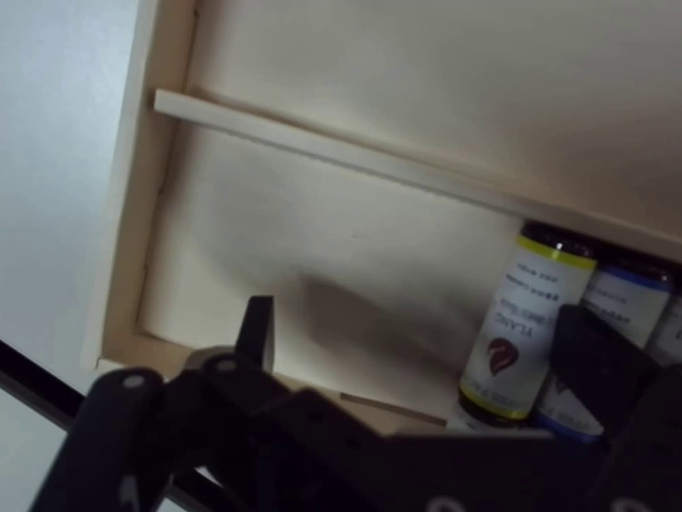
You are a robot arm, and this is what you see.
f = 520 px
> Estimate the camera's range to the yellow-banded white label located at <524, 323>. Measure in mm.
approx. 165 mm
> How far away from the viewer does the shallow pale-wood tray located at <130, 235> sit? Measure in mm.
approx. 171 mm
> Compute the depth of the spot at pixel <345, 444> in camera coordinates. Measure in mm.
approx. 84 mm
